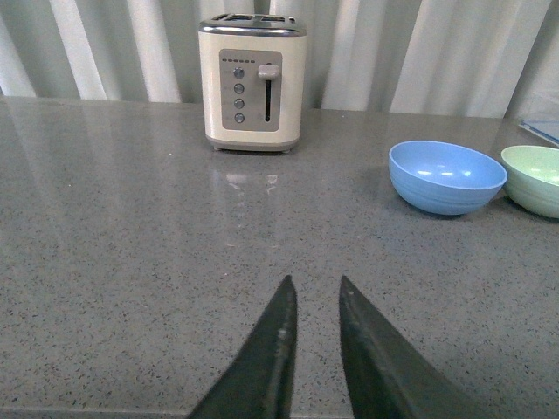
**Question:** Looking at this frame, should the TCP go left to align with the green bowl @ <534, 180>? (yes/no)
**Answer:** No

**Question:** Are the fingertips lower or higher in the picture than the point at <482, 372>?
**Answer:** The fingertips are higher in the picture.

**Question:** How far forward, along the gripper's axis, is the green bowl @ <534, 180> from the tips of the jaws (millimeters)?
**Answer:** The green bowl @ <534, 180> lies ahead of the gripper tips, along the gripper axis, by 281 mm.

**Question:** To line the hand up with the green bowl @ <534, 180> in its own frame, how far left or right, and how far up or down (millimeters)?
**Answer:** To line the gripper up with the green bowl @ <534, 180> in its own frame, it should move 282 mm right and 93 mm down.

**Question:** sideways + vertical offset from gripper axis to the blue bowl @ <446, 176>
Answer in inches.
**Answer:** The alignment correction needed for the blue bowl @ <446, 176> in the tool frame is 8.6 in right and 4.7 in down.

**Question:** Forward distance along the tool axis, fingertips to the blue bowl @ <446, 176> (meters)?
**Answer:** Along the gripper's pointing direction, the blue bowl @ <446, 176> lies ahead of the fingertips by 0.352 m.

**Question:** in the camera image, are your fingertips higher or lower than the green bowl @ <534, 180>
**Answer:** In the camera image, the fingertips appear lower than the green bowl @ <534, 180>.

